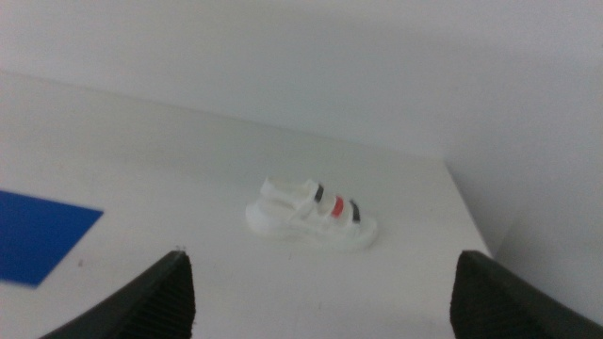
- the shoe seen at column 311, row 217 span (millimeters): 128
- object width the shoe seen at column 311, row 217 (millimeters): 56
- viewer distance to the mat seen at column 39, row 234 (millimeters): 349
